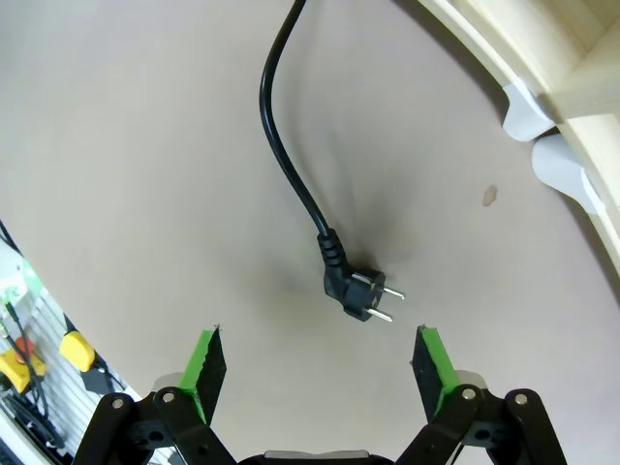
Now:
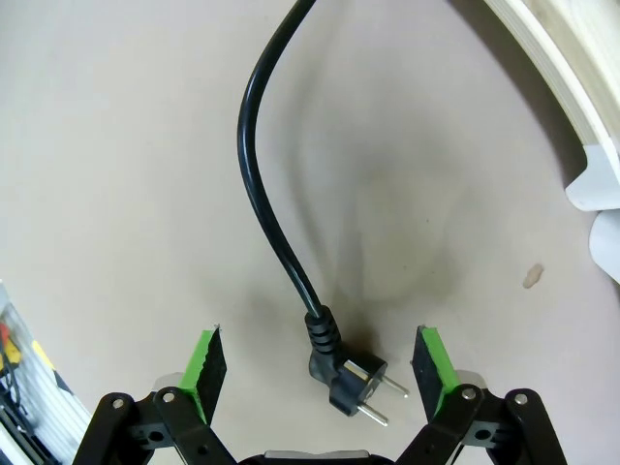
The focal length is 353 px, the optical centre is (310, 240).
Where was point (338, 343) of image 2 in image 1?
[344, 258]
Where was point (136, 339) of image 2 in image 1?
[174, 298]
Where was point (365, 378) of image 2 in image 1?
[369, 282]
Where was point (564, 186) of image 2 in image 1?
[500, 123]
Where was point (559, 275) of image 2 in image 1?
[511, 193]
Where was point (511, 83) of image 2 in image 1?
[446, 54]
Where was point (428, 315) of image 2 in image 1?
[411, 235]
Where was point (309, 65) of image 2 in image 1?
[296, 60]
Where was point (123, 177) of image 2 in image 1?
[157, 161]
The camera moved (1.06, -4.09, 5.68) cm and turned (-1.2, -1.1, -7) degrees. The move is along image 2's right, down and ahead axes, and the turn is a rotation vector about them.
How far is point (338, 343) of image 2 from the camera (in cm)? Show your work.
Same point in image 1: (344, 258)
Lens distortion: small
Corrected for the turn = (344, 258) rotated by (1.2, 1.1, 7) degrees = (349, 255)
Shift in y = 255 - 343 = -88 px
Pixels from centre = 255 - 240 = 15 px
Depth = (focal length * move down - pixels from centre * move ahead) / shift = (353 * (-4.09) - 15 * 5.68) / (-88) = (-1443.77 - 85.2) / (-88) = -1528.97 / (-88) = 17.4 cm
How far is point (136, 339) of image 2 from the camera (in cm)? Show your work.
Same point in image 1: (174, 298)
Lens distortion: too large to triangulate
Estimated depth ≈ 22.0 cm
